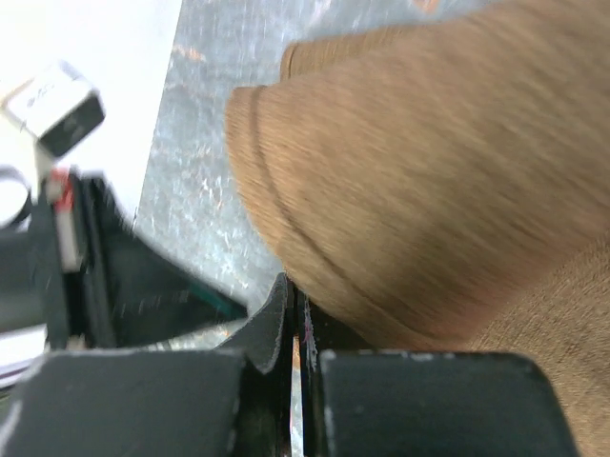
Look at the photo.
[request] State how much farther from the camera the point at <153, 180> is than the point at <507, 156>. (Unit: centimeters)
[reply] The point at <153, 180> is farther by 32.7 cm.
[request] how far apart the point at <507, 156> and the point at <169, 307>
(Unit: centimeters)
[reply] About 18.5 cm apart.
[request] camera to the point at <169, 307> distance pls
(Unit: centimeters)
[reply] That's 21.5 cm.
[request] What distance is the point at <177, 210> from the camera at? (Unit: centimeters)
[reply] It's roughly 41.2 cm from the lens.
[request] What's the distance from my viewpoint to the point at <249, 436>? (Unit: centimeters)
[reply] It's about 4.1 cm away.
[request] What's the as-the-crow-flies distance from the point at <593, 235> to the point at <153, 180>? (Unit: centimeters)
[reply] Around 43.3 cm.
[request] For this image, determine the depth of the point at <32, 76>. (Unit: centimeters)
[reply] It's about 19.7 cm away.
